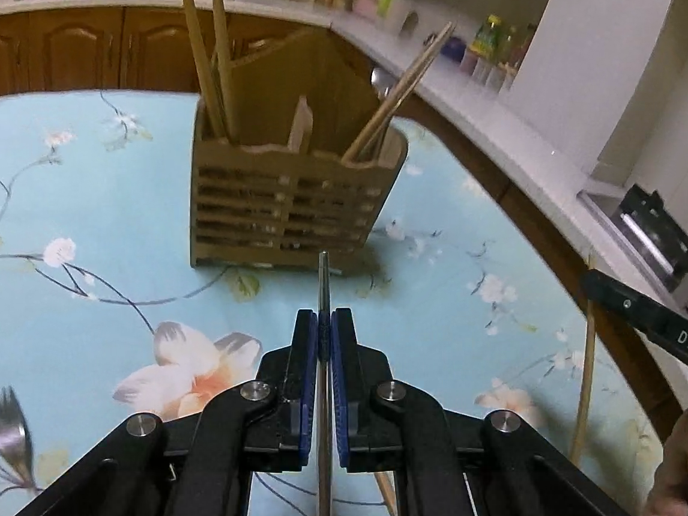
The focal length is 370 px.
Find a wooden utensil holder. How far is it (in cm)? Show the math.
Location: (262, 204)
Endpoints: (190, 183), (381, 208)
Apparent size = √((381 - 190)² + (208 - 183)²) = 193 px
Real size ≈ 14.1 cm
Depth = focal length × real size / apparent size = 370 × 14.1 / 193 = 27.0 cm
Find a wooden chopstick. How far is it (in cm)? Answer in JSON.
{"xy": [212, 104], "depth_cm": 20.9}
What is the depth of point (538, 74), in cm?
78.3
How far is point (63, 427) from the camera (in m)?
0.159
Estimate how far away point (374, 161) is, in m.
0.256
